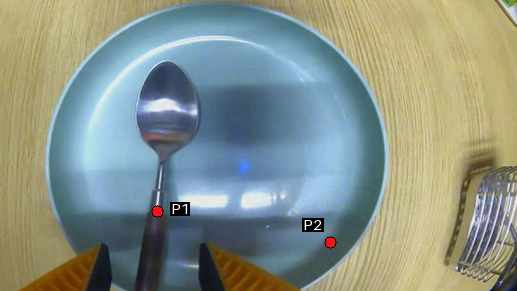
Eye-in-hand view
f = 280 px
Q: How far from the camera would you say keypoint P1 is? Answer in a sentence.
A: Along the camera's viewing axis, keypoint P1 is 0.146 meters out.
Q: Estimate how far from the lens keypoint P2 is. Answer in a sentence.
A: Along the camera's viewing axis, keypoint P2 is 0.167 meters out.
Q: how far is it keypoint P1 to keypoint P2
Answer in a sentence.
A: The segment joining keypoint P1 and keypoint P2 has a length of 0.108 meters.
